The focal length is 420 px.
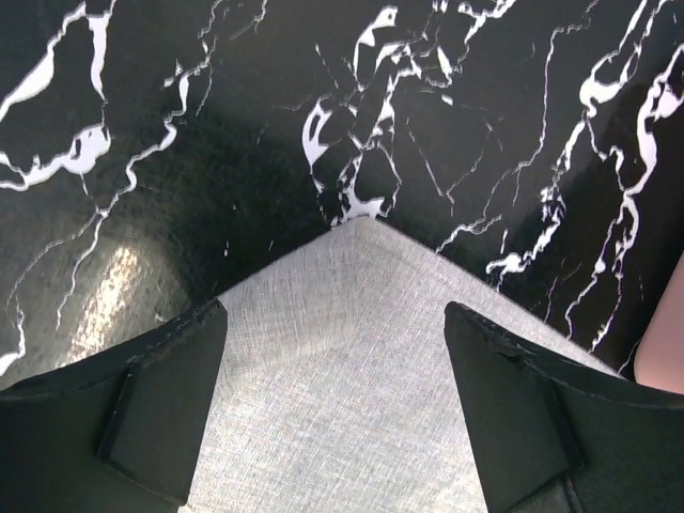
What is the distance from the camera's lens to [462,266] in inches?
8.02

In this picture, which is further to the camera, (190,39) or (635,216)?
(635,216)

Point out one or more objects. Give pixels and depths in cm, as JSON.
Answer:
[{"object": "bare table", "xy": [214, 128], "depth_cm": 16.8}, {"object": "napkin", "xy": [342, 428], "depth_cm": 19.5}]

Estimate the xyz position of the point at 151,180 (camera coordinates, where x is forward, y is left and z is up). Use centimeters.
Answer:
(16.4, 7.6, 3.2)

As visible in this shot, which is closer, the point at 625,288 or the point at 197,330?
the point at 197,330

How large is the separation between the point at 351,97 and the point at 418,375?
0.13 meters

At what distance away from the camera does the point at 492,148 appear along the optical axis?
0.661 feet

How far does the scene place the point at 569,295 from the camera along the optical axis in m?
0.22

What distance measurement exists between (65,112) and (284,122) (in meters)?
0.08

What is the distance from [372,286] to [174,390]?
0.345 feet

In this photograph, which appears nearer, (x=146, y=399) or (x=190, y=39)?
(x=146, y=399)

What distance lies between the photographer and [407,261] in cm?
19.5

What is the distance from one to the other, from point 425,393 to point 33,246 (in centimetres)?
18.0

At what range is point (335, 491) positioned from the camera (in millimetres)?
197

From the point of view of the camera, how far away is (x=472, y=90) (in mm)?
196

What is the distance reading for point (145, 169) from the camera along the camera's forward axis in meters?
0.16

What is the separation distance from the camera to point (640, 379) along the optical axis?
0.23 meters

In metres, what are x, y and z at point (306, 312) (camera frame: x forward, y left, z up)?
(0.185, 0.017, -0.023)
